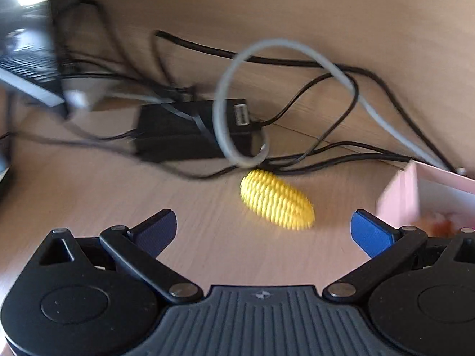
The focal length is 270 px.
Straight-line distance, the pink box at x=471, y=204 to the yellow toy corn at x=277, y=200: 17 centimeters.
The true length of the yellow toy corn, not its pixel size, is 7 centimeters.
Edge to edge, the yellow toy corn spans 3 centimeters.
